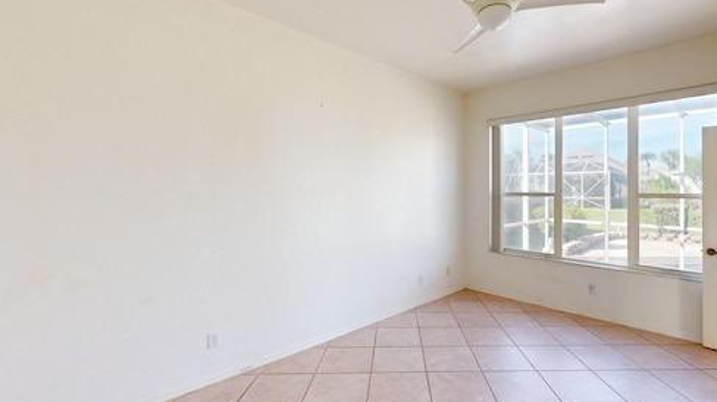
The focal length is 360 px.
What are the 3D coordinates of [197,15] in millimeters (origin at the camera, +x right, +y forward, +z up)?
(-1086, 2709, 1279)

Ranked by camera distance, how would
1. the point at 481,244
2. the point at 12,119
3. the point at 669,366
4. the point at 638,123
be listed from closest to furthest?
the point at 12,119 → the point at 669,366 → the point at 638,123 → the point at 481,244

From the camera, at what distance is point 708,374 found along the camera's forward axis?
7.57 ft

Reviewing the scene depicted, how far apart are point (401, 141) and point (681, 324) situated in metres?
3.31

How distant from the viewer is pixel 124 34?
7.96 feet

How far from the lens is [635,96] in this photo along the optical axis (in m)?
3.33

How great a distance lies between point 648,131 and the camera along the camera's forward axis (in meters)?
3.32

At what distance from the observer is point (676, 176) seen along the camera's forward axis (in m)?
3.15

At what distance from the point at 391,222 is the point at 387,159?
0.70 m

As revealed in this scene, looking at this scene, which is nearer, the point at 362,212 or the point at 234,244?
the point at 234,244

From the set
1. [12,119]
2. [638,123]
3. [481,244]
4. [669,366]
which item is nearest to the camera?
[12,119]

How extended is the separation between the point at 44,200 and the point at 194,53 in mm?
1281

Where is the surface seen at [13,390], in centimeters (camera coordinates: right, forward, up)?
(-177, 205, -100)

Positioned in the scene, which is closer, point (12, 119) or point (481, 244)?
point (12, 119)

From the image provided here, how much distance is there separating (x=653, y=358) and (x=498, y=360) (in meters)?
1.27

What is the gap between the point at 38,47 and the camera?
2.18m

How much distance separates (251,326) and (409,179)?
90.6 inches

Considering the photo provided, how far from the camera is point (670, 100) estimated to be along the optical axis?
3143 millimetres

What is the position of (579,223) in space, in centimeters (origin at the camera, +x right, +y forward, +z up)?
(257, 386, -27)

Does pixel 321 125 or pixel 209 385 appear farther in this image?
pixel 321 125

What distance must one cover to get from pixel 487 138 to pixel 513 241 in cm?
143

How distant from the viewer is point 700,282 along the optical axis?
9.49 feet

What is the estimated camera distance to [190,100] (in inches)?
105
